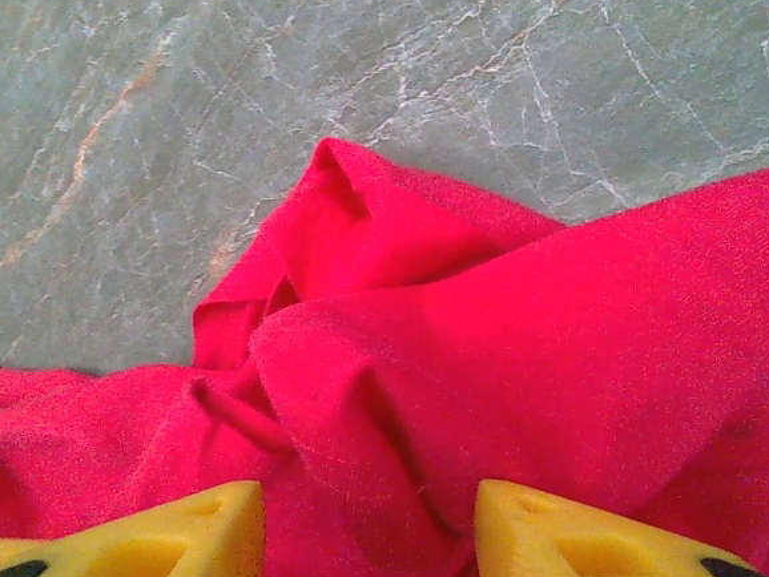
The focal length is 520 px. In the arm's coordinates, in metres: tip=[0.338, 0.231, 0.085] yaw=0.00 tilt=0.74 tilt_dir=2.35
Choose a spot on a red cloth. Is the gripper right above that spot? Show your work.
Red cloth: at (413, 339)
Going straight down, the gripper lands at: (403, 487)
Gap right in the picture ≈ -0.002 m
Gap up in the picture ≈ 0.029 m
Picture right, in the arm's axes = (cos(yaw), sin(yaw)) = (cos(0.00), sin(0.00)) = (1.000, 0.000)
Picture up, in the arm's axes = (-sin(yaw), cos(yaw)) = (0.000, 1.000)
Move = gap right × picture right + gap up × picture up = -0.002 × (1.000, 0.000) + 0.029 × (0.000, 1.000) = (-0.002, 0.029) m
Goal = tip + move = (0.338, 0.231) + (-0.002, 0.029) = (0.336, 0.260) m
Distance to move = √((-0.002)² + 0.029²) = 0.029 m
Lined up (within 0.02 m)? 0.029 ≥ 0.02, so no
